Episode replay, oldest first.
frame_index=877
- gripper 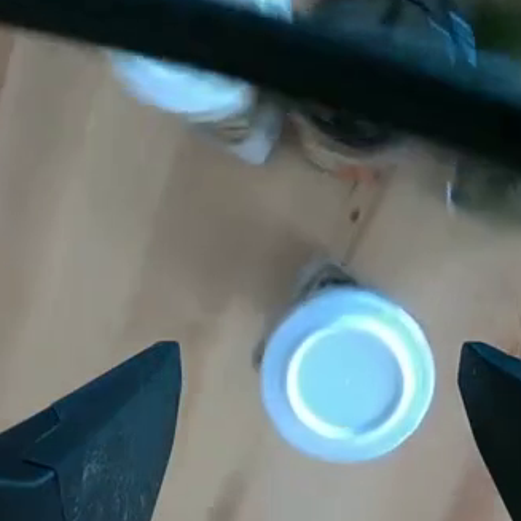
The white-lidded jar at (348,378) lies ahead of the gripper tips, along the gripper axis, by 1.8 centimetres.
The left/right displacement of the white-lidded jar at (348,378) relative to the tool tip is 0.9 centimetres right.
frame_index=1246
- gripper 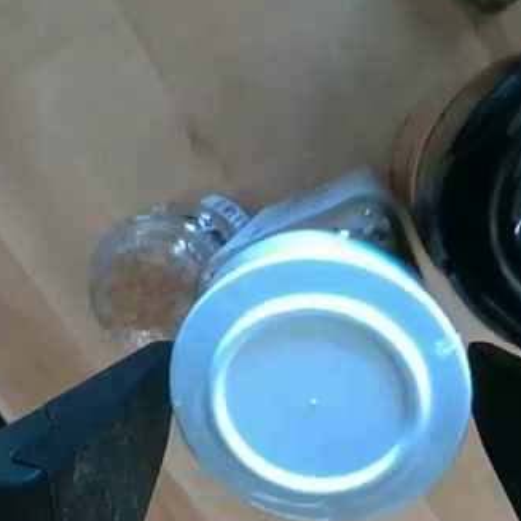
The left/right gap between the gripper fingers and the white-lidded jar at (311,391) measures 0.4 centimetres left.
